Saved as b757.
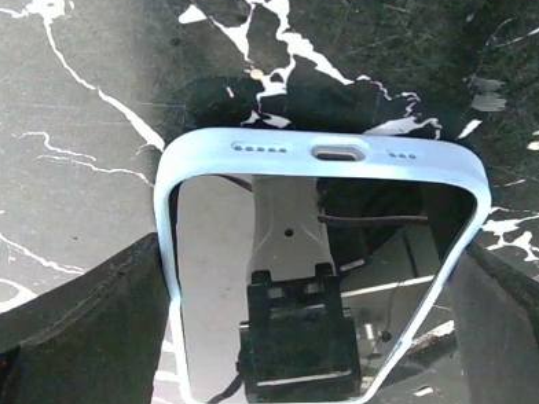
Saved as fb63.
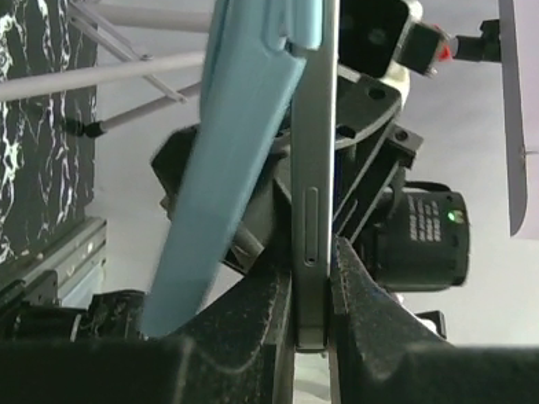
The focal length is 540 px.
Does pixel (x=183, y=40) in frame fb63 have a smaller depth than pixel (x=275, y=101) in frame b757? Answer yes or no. no
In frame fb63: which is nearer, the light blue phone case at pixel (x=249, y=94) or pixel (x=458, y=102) light blue phone case at pixel (x=249, y=94)
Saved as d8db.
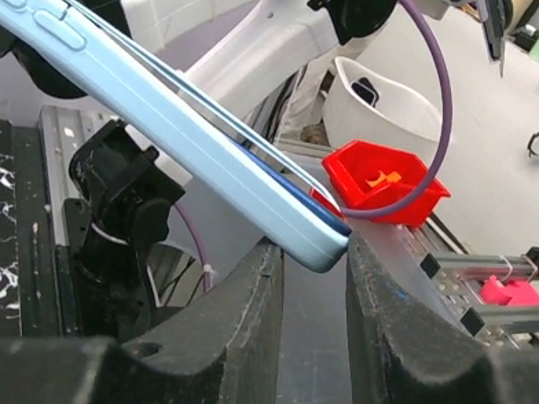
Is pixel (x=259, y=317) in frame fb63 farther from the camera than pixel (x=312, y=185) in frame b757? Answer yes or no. no
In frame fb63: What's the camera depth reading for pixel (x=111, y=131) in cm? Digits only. 75.3
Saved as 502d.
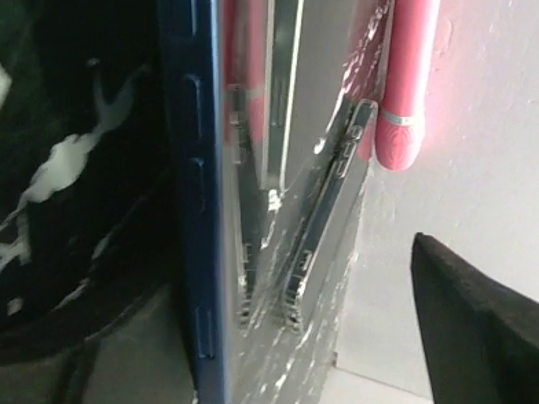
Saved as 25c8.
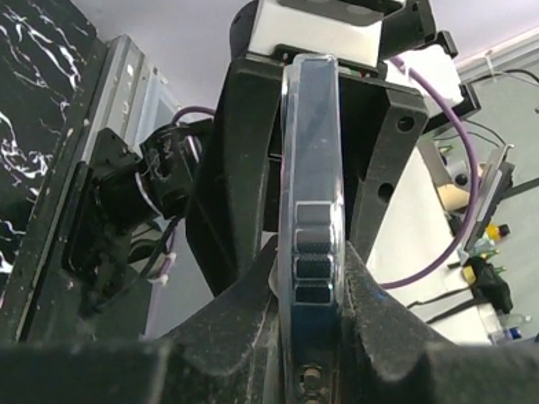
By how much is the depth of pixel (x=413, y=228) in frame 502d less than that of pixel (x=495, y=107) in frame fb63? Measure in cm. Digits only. 15.0
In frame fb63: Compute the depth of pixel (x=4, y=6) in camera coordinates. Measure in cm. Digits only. 46.0
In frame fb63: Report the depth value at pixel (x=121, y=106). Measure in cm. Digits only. 74.9
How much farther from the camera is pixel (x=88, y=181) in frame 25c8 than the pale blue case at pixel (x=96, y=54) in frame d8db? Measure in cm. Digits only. 44.9
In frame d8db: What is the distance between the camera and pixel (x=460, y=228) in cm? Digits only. 242.9
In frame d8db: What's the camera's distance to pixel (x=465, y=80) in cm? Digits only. 247.4
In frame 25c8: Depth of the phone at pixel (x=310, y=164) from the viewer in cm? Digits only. 9.8
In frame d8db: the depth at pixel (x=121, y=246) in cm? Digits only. 49.7
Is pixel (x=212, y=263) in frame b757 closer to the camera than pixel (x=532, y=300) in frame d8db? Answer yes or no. yes
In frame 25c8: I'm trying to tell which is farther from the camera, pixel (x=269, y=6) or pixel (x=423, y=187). pixel (x=423, y=187)
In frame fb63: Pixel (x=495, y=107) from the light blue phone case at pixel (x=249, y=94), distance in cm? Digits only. 73.0
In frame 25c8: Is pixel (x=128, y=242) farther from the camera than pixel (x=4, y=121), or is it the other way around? pixel (x=128, y=242)
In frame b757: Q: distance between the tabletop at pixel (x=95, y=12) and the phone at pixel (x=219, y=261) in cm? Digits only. 6.5
